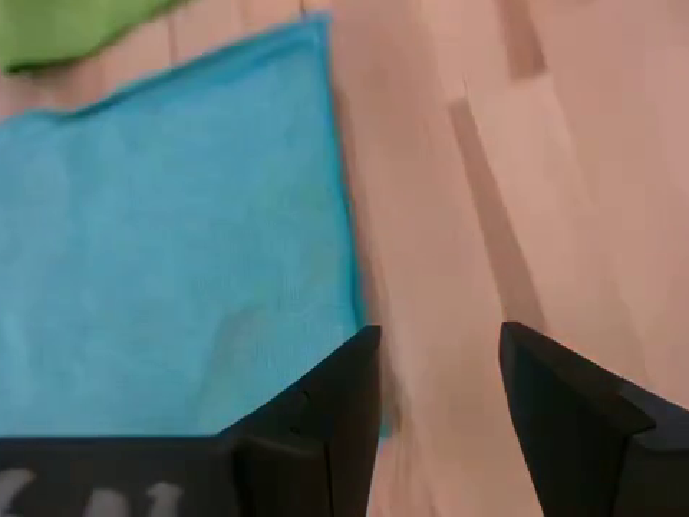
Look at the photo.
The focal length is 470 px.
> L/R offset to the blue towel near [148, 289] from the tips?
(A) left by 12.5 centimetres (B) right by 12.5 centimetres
A
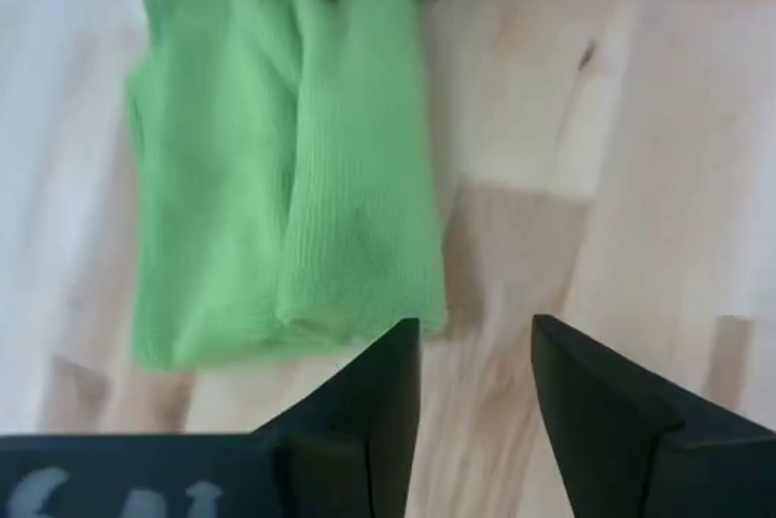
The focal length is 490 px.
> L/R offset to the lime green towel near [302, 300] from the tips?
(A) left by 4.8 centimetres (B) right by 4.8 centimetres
A
